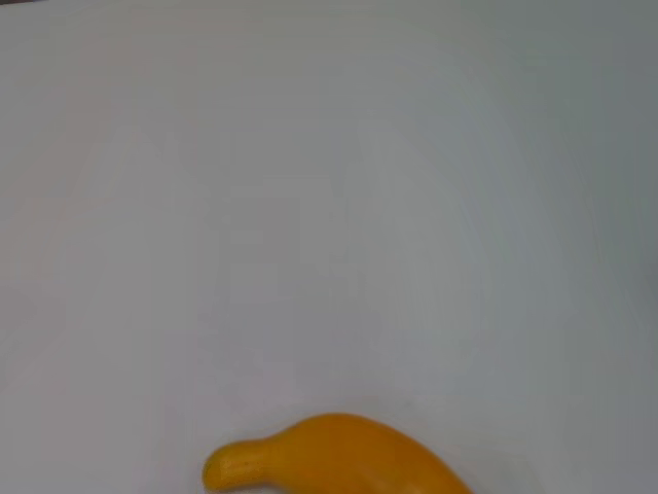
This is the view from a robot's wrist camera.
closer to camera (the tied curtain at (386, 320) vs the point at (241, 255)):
not in this picture
